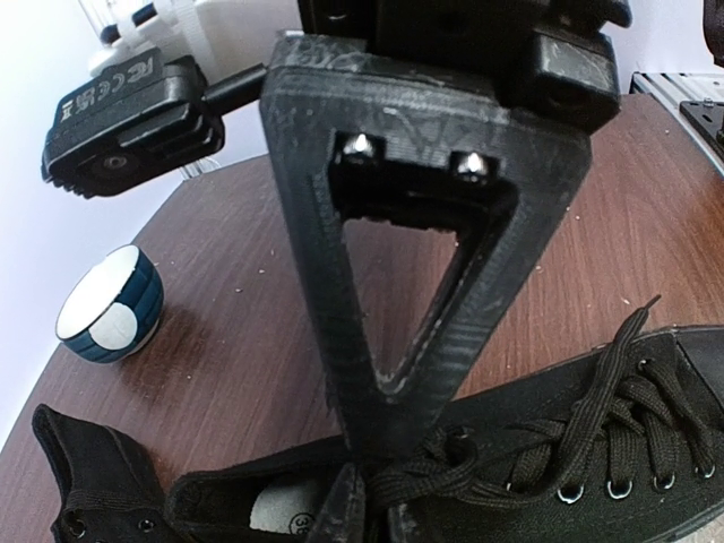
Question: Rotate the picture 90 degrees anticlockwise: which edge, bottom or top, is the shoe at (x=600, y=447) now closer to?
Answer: top

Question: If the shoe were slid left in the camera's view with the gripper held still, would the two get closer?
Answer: yes

